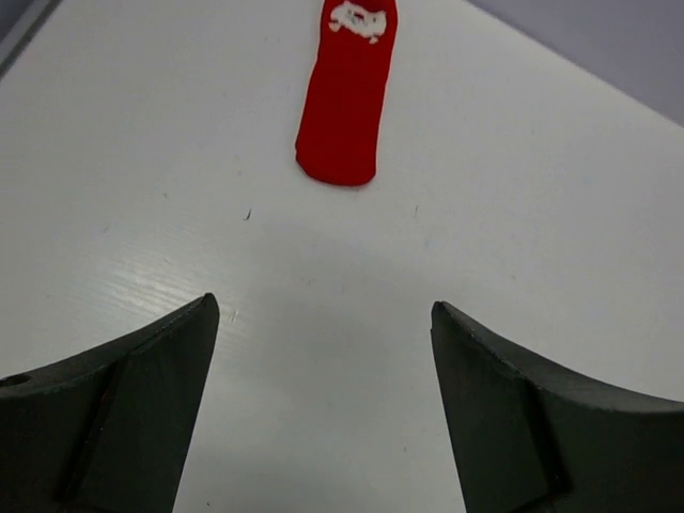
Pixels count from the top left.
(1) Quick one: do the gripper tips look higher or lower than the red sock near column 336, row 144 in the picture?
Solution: lower
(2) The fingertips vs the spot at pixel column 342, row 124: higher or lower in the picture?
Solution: lower
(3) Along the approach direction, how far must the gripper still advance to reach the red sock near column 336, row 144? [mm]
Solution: 261 millimetres
